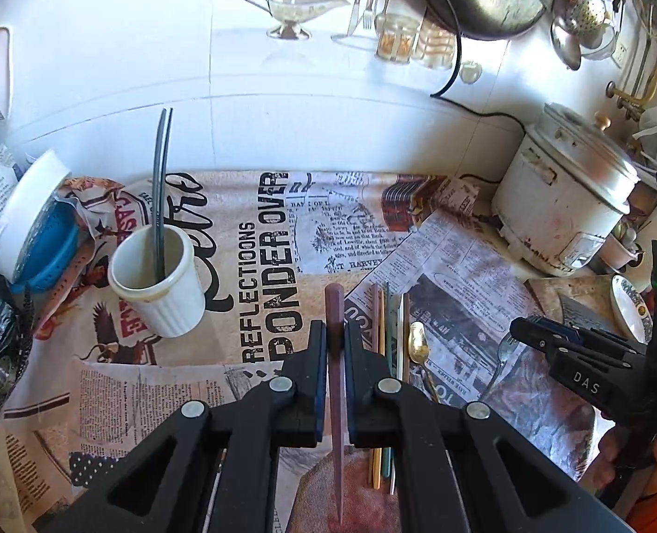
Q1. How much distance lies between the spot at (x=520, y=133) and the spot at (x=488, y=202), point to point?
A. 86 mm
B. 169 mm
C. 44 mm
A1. B

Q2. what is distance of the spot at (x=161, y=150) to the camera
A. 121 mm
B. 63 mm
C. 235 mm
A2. C

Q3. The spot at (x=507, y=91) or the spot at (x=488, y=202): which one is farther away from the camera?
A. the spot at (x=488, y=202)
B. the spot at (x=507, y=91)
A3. A

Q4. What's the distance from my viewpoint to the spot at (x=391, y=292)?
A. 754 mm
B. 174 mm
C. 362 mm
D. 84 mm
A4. C

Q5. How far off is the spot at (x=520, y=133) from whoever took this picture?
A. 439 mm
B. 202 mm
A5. A

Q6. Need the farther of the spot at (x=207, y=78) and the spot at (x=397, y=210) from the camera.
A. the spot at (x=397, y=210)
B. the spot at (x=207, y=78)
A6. A

